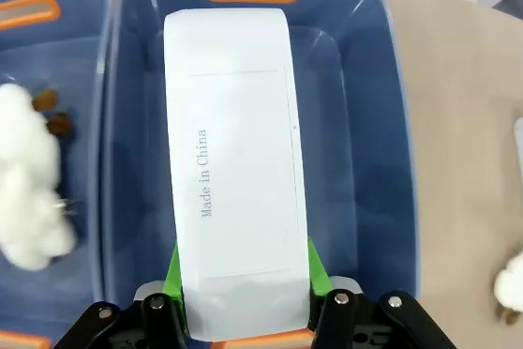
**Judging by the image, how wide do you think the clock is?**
About 0.047 metres, judging by the image.

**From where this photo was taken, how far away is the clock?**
I'd say 0.120 metres.

